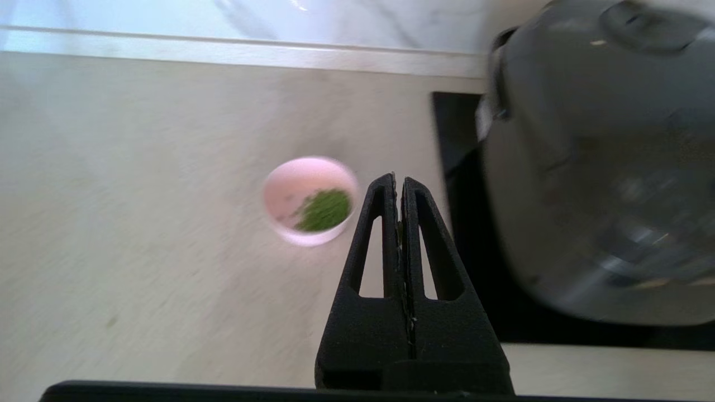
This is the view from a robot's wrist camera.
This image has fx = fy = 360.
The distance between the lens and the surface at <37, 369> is 354 millimeters.
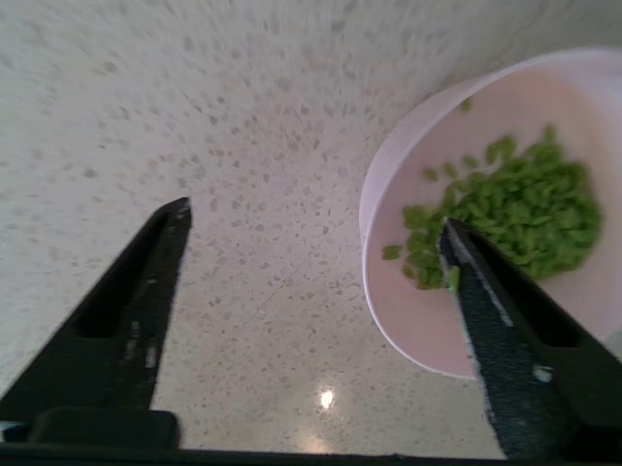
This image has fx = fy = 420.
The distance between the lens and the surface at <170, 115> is 153 millimeters.
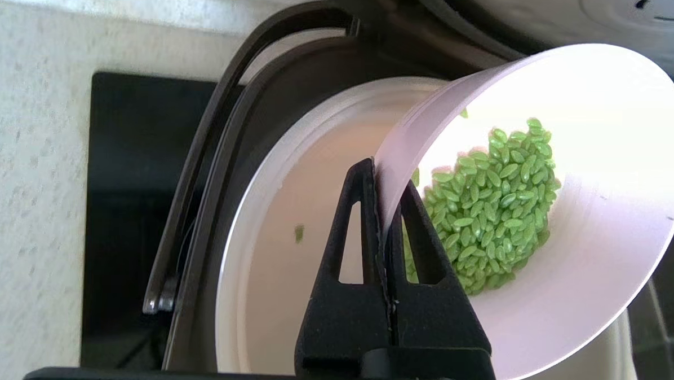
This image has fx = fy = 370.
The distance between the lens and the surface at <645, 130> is 135 millimeters.
